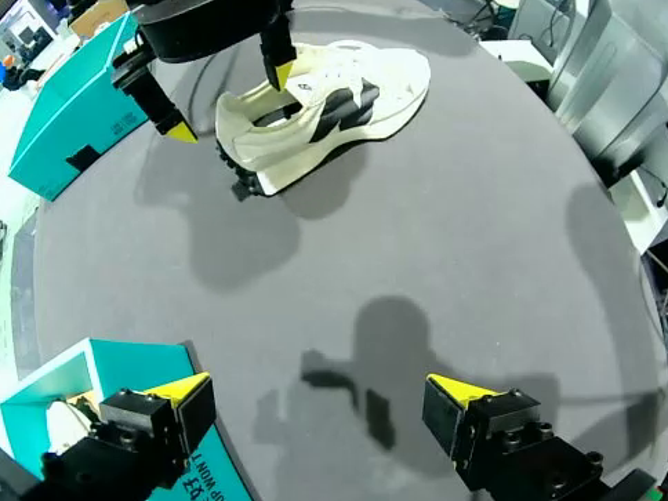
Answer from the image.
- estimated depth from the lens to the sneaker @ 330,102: 0.27 m
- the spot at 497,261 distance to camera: 0.28 m
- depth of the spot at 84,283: 0.32 m
